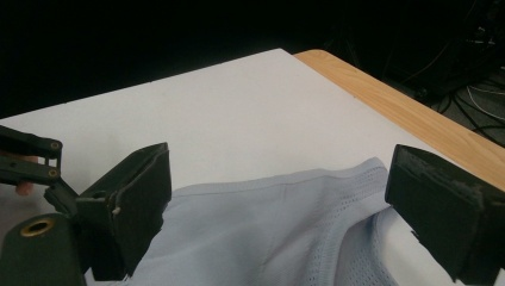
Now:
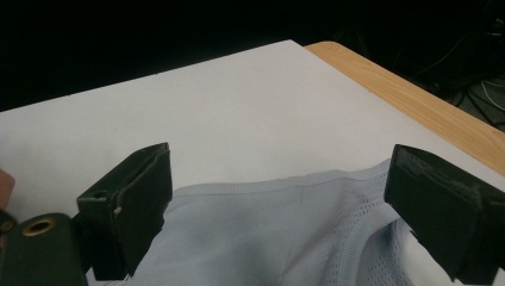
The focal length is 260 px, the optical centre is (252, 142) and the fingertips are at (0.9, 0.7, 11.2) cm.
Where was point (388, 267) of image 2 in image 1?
[368, 259]
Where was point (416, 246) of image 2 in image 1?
[395, 239]
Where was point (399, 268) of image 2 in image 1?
[377, 259]
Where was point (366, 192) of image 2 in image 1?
[346, 189]
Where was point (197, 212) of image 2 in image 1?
[189, 209]
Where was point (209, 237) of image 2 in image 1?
[199, 232]
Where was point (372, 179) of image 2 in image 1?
[353, 178]
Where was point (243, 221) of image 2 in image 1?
[231, 216]
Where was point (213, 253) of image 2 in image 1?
[203, 245]
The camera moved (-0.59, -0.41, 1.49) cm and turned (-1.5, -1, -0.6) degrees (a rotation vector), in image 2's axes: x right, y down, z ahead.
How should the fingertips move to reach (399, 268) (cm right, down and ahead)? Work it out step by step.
In image 1: (377, 259)
Lens distortion: small
Corrected for the turn = (377, 259) rotated by (1.5, 1, 0.6) degrees = (380, 253)
Disparity in x = 380 - 399 = -19 px
Pixels from centre = 380 - 252 = 128 px
Depth = (focal length * move right - pixels from centre * move ahead) / disparity = (260 * (-0.59) - 128 * 1.49) / (-19) = (-153.4 - 190.72) / (-19) = -344.12 / (-19) = 18.1 cm
Right of the camera ≈ 10.4 cm
Down from the camera ≈ 8.9 cm
From the fingertips = (right, down, depth) - fingertips = (10.4, 8.9, 18.1) - (0.9, 0.7, 11.2) = (9.5, 8.2, 6.9) cm
Between the fingers? no
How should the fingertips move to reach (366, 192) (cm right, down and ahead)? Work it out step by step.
In image 1: (346, 189)
Lens distortion: small
Corrected for the turn = (346, 189) rotated by (1.5, 1, 0.6) degrees = (350, 183)
Disparity in x = 350 - 366 = -16 px
Pixels from centre = 350 - 252 = 98 px
Depth = (focal length * move right - pixels from centre * move ahead) / disparity = (260 * (-0.59) - 98 * 1.49) / (-16) = (-153.4 - 146.02) / (-16) = -299.42 / (-16) = 18.7 cm
Right of the camera = (x - centre x) * depth / focal length = (366 - 252) * 18.7 / 260 = 8.2 cm
Down from the camera = (y - centre y) * depth / focal length = (192 - 142) * 18.7 / 260 = 3.6 cm
From the fingertips = (right, down, depth) - fingertips = (8.2, 3.6, 18.7) - (0.9, 0.7, 11.2) = (7.3, 2.9, 7.5) cm
Between the fingers? no
